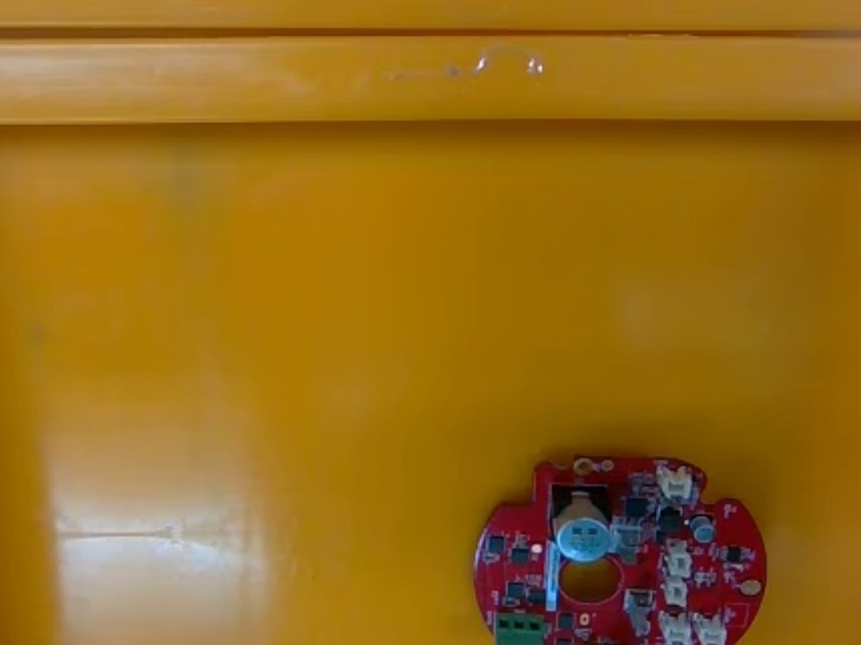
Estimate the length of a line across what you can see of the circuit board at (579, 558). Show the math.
Physical span: about 9.0 cm
Endpoints: (482, 532), (759, 606)
Span in pixels = sqrt((759 - 482)^2 + (606 - 532)^2) = 287 px
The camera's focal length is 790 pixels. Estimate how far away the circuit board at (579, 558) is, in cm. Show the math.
Depth = focal length * physical span / span in pixels = 790 * 9.0 / 287 = 24.8 cm
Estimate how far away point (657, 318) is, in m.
0.228
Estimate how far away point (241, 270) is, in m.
0.220
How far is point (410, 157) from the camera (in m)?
0.210
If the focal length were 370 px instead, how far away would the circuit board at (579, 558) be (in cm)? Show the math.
Depth = focal length * physical span / span in pixels = 370 * 9.0 / 287 = 11.6 cm
